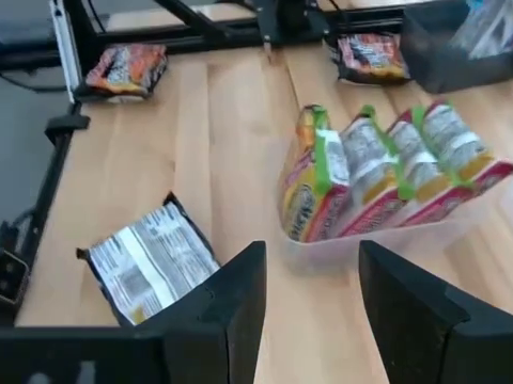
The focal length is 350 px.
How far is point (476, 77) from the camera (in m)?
0.556
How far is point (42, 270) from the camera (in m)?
0.368
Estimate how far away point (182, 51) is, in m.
0.623
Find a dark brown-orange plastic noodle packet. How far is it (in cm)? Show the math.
Pixel: (123, 78)
Edges: (89, 73), (162, 73)
Apparent size = 162 - 89 = 73 px
Actual size ~ 11.1 cm
Distance from the camera = focal length * actual size / apparent size = 350 * 11.1 / 73 = 53.2 cm
